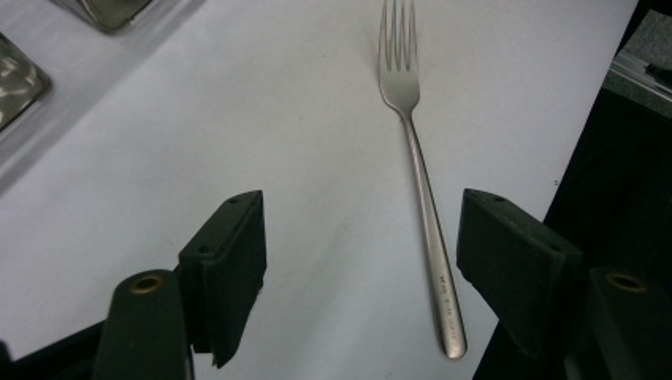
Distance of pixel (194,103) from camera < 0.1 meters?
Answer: no
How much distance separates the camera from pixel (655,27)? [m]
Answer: 1.055 meters
